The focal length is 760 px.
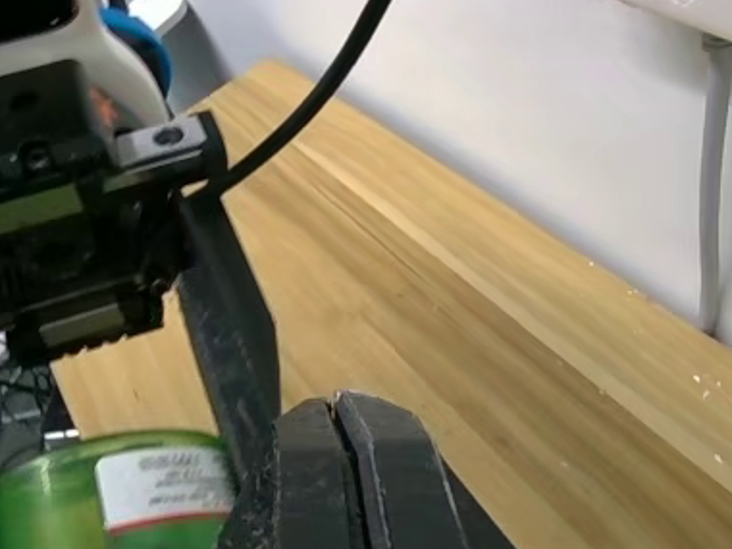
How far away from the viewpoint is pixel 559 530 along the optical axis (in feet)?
1.118

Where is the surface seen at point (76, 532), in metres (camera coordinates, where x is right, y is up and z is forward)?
(-0.047, -0.042, 0.114)

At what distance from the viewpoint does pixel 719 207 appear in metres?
0.327

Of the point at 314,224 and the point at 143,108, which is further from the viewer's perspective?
the point at 314,224

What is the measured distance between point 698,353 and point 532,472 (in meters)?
0.102

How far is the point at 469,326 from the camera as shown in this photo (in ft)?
1.437

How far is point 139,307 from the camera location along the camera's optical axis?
0.542 ft

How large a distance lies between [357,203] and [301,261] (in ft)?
0.198

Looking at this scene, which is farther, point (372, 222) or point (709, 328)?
point (372, 222)

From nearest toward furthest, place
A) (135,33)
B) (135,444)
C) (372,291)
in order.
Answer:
(135,444)
(135,33)
(372,291)

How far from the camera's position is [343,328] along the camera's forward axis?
0.465 metres

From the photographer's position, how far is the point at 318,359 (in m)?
0.453

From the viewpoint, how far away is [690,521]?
32.9cm

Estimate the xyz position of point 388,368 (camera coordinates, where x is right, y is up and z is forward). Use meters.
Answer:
(0.012, -0.055, 0.433)

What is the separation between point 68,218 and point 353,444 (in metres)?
0.091

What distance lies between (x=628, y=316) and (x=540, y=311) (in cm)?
4.5

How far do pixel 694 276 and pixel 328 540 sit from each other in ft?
1.143

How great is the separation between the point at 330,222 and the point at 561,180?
17.3cm

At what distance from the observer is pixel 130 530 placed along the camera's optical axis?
0.114 m

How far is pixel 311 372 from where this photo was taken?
0.448 metres

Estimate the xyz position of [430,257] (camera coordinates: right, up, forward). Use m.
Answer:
(0.039, 0.009, 0.484)

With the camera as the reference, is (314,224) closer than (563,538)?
No

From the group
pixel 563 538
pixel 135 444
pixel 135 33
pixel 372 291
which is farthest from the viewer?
pixel 372 291
